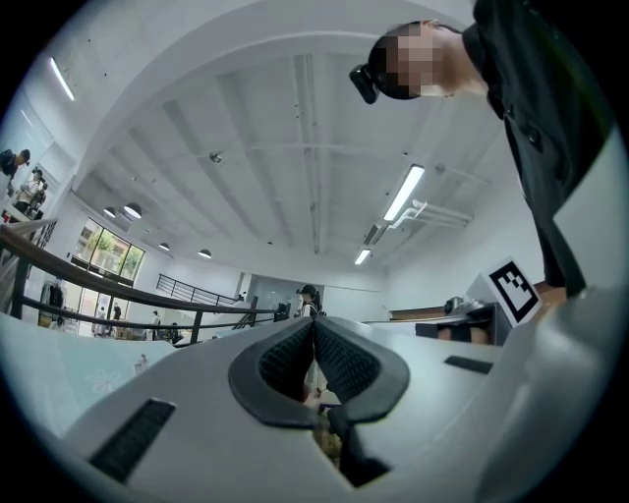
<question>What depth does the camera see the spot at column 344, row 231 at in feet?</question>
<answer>14.5</answer>
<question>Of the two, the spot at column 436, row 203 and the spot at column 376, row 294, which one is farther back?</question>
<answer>spot at column 376, row 294</answer>
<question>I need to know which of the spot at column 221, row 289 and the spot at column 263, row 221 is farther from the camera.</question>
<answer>spot at column 221, row 289</answer>
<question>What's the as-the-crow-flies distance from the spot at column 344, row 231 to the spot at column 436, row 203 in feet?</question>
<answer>8.4</answer>
